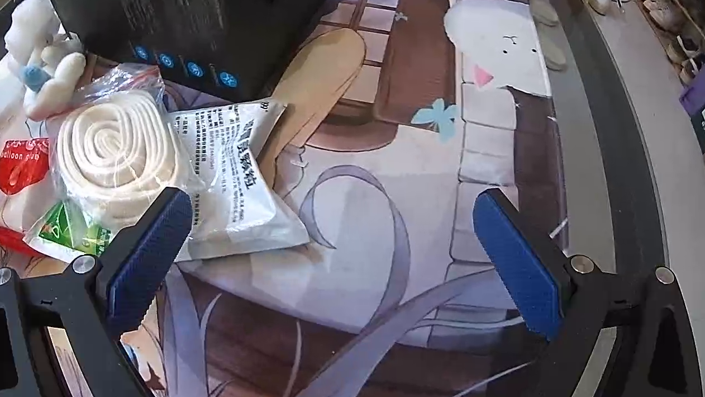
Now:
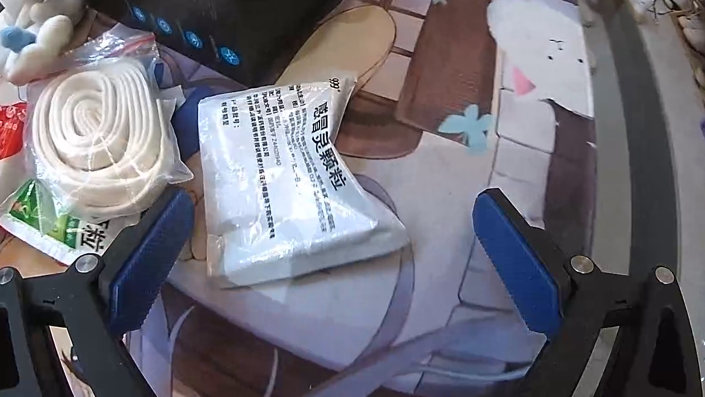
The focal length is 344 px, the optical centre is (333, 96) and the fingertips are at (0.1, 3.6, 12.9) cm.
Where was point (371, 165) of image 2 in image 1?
[358, 156]
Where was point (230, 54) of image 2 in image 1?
[228, 78]
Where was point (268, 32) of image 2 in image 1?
[259, 57]
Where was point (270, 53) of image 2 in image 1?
[261, 76]
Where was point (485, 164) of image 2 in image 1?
[455, 145]
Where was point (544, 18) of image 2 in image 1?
[497, 19]
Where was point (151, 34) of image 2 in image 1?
[156, 67]
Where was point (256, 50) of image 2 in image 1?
[251, 72]
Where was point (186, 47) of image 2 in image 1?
[187, 77]
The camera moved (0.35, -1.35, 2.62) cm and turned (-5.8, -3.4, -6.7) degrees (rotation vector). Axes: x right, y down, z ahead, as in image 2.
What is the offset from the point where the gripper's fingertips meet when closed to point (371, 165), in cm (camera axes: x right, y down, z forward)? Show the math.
In image 1: (358, 156)
Lens distortion: small
Without the rotation = (358, 156) rotated by (5.8, 3.4, 6.7) degrees = (373, 125)
Disparity in y = 125 - 165 = -40 px
Pixels from centre = 125 - 96 = 29 px
Depth = (focal length × move down - pixels from centre × move ahead) / disparity = (344 × (-1.35) - 29 × 2.62) / (-40) = (-464.4 - 75.98) / (-40) = -540.38 / (-40) = 13.5 cm
Right of the camera = (x - centre x) × depth / focal length = (371 - 333) × 13.5 / 344 = 1.5 cm
Down from the camera = (y - centre y) × depth / focal length = (165 - 96) × 13.5 / 344 = 2.7 cm
From the fingertips = (right, down, depth) - fingertips = (1.5, 2.7, 13.5) - (0.1, 3.6, 12.9) = (1.4, -0.9, 0.6) cm
Between the fingers? maybe
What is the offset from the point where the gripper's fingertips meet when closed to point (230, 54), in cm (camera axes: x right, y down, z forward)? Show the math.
In image 1: (228, 78)
Lens distortion: small
Without the rotation = (228, 78) rotated by (5.8, 3.4, 6.7) degrees = (254, 32)
Disparity in x = 254 - 230 = 24 px
Pixels from centre = 254 - 333 = -79 px
Depth = (focal length × move right - pixels from centre × move ahead) / disparity = (344 × 0.35 - (-79) × 2.62) / 24 = (120.4 - (-206.98)) / 24 = 327.38 / 24 = 13.6 cm
Right of the camera = (x - centre x) × depth / focal length = (230 - 333) × 13.6 / 344 = -4.1 cm
Down from the camera = (y - centre y) × depth / focal length = (54 - 96) × 13.6 / 344 = -1.7 cm
From the fingertips = (right, down, depth) - fingertips = (-4.1, -1.7, 13.6) - (0.1, 3.6, 12.9) = (-4.2, -5.3, 0.7) cm
Between the fingers? no
